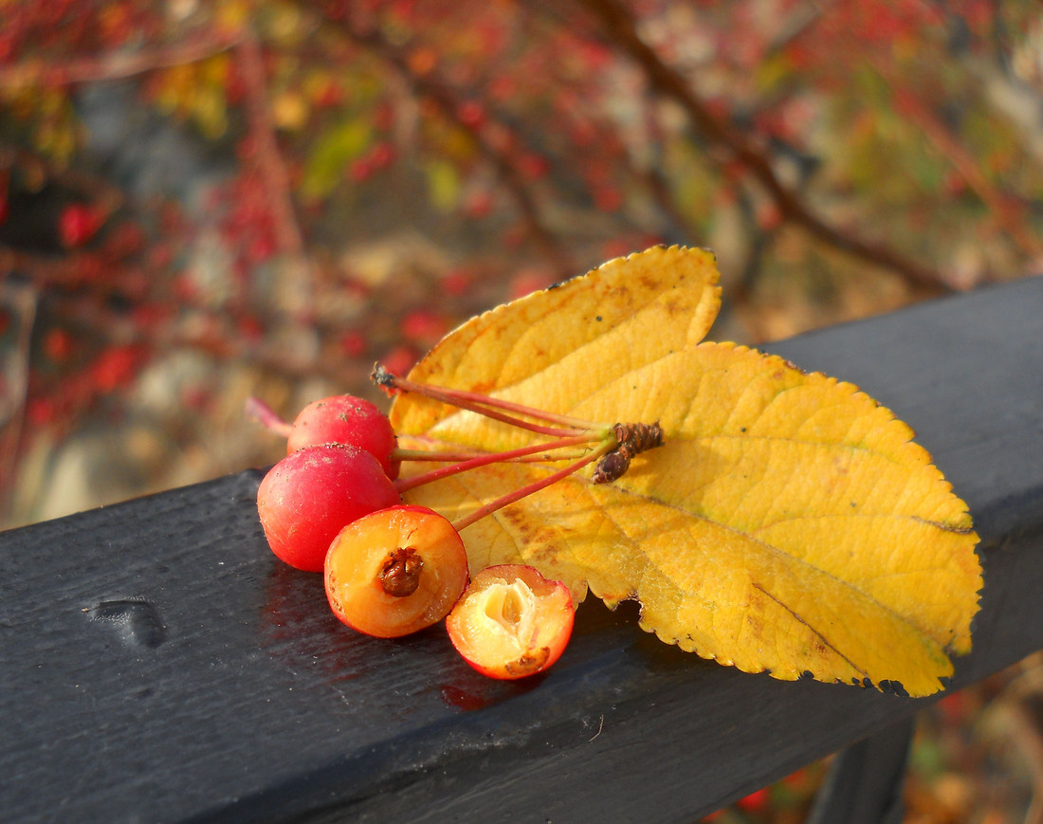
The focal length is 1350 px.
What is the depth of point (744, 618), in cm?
11.4
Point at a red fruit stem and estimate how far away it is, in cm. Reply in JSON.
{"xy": [493, 405], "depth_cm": 12.8}
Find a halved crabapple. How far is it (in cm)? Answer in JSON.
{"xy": [395, 571], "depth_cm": 11.2}
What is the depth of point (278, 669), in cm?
11.2
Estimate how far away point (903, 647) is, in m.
0.11
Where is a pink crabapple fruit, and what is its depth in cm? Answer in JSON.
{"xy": [320, 500], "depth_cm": 11.8}
